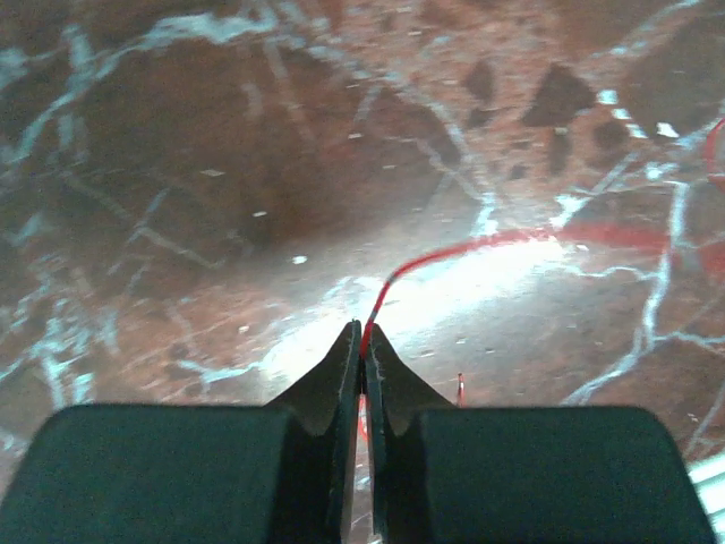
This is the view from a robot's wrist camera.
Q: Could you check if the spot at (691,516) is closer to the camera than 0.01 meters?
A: No
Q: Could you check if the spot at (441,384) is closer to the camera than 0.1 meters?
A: No
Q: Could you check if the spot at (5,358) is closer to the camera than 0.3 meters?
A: Yes
